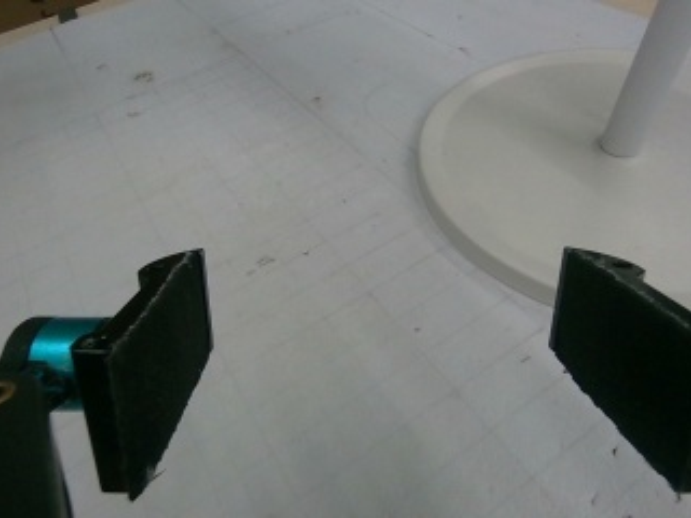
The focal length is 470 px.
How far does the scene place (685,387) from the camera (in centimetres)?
7.1

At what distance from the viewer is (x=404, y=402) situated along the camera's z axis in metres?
0.182

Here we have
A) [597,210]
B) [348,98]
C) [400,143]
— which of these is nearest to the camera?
[597,210]

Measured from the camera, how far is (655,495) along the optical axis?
154 millimetres

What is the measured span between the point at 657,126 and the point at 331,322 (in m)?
0.205

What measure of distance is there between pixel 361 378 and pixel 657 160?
185mm

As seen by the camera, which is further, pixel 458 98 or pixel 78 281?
pixel 458 98

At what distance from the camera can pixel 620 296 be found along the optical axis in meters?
0.085

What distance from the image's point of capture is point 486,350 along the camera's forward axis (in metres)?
0.192

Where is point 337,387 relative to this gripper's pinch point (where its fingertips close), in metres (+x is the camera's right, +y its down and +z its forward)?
(-0.009, 0.045, 0.076)

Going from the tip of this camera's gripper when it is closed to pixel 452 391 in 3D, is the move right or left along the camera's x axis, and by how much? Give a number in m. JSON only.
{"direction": "right", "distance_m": 0.036}

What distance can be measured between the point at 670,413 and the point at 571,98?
251 millimetres

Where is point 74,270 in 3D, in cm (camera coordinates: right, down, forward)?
(-14.3, 0.6, 24.3)

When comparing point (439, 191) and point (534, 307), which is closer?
point (534, 307)

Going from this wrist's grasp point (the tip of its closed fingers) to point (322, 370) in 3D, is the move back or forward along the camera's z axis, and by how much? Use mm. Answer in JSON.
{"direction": "forward", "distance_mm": 81}

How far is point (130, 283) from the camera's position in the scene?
233mm

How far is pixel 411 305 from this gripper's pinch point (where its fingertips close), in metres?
0.101

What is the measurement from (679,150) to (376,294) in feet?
0.566

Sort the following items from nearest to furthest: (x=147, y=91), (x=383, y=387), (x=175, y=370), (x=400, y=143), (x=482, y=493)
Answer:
(x=175, y=370) → (x=482, y=493) → (x=383, y=387) → (x=400, y=143) → (x=147, y=91)

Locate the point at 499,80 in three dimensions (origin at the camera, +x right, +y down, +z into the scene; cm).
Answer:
(9.7, -11.3, 29.8)

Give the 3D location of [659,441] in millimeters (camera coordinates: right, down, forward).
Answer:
(51, 29, 76)

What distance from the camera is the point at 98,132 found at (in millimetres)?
326

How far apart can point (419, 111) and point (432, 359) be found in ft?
0.580

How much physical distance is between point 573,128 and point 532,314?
0.399ft

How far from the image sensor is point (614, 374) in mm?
87

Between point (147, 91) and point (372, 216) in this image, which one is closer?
point (372, 216)

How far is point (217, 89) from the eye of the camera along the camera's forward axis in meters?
0.349
